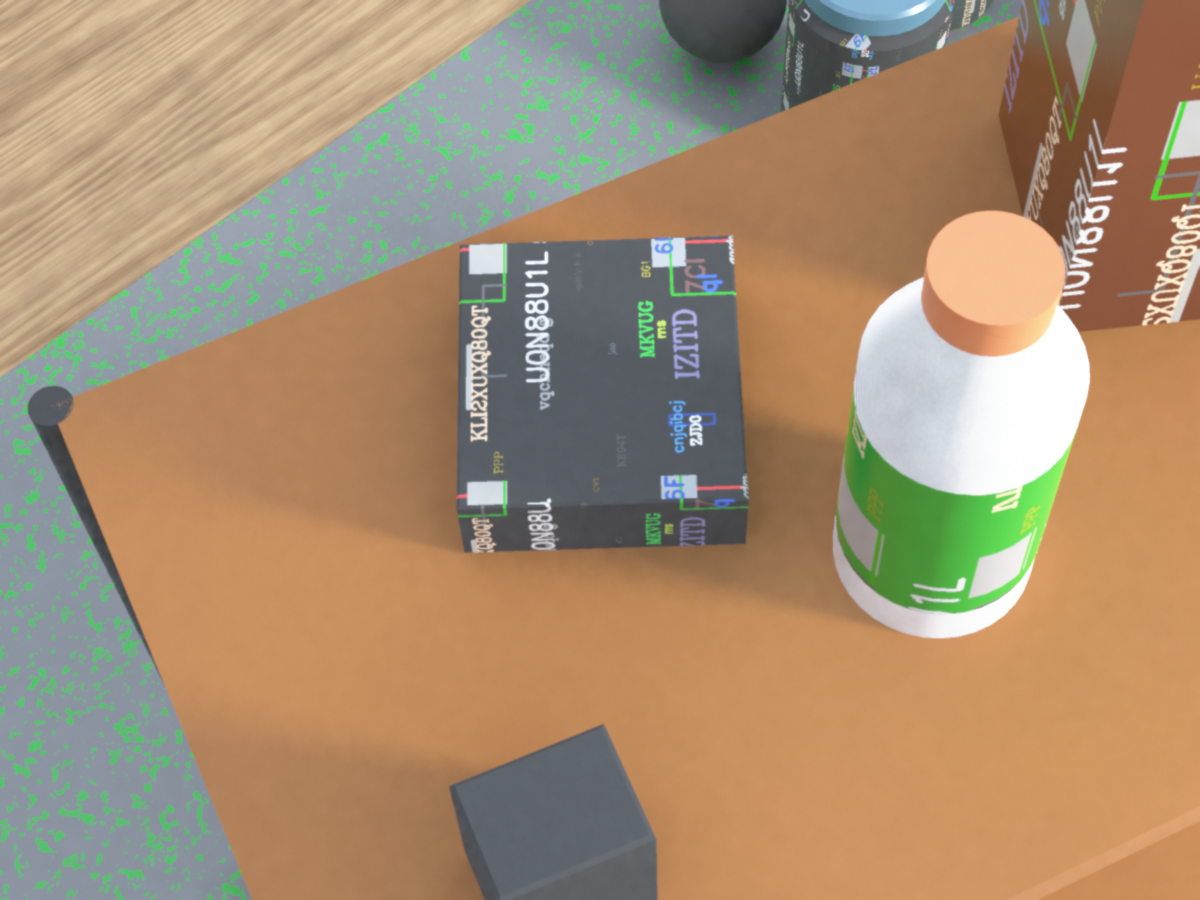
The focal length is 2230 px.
Where along the depth axis is the box at pixel [599, 395], counting from the camera? (in metres) Looks like 0.601 m.
what is distance of pixel [938, 34] to the camera
(in metres) That's 1.055 m.
Taking depth into account, what's the distance between the bottle at pixel [959, 430] and the box at pixel [599, 395]? (in metres) The distance is about 0.126 m.
Of pixel [824, 11] and the bottle at pixel [959, 430], which lies nearer to the camera? The closer one is the bottle at pixel [959, 430].
Is pixel [564, 665] less than 0.27 m from the camera? Reply YES or NO. NO
How far is pixel [1057, 450] from where the picture was taken? (in metres) Looks like 0.520 m.
pixel [254, 681] further than 0.9 m from cam
Reply YES or NO. NO
